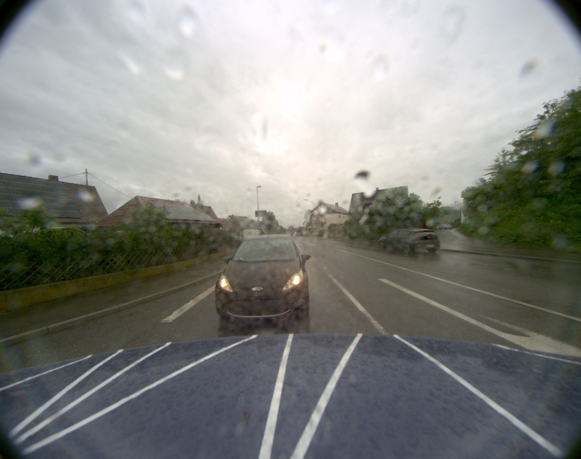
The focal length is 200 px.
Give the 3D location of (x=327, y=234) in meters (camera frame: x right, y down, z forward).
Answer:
(9.13, 0.74, 52.26)

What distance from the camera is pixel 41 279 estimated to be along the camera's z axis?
4.88 m

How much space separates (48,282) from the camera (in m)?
4.96

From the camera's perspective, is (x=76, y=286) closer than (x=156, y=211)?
Yes

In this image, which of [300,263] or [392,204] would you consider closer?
[300,263]

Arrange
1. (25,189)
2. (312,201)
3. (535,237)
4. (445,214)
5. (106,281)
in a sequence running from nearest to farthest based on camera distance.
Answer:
1. (106,281)
2. (535,237)
3. (25,189)
4. (445,214)
5. (312,201)

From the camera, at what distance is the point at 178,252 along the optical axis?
29.2ft

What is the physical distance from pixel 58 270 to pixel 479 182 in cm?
3410

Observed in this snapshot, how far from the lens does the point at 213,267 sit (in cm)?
946

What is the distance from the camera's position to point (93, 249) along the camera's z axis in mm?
5863

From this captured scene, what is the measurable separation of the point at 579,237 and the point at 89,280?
62.5 feet

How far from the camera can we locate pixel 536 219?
12002 millimetres

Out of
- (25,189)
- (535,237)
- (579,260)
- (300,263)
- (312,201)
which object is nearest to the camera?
(300,263)

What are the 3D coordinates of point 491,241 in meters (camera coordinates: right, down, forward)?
(13.62, 0.67, 13.93)

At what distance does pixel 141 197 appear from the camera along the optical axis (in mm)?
17907

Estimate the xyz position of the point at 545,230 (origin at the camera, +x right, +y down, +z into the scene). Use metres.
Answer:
(13.30, -0.06, 10.70)

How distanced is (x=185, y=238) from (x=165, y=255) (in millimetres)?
1811

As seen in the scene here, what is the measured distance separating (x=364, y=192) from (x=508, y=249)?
101ft

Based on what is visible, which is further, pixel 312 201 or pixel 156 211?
pixel 312 201

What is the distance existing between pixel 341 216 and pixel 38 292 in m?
70.1

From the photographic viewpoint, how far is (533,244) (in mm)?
10822

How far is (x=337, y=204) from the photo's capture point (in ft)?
250

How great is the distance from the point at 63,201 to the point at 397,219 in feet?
115
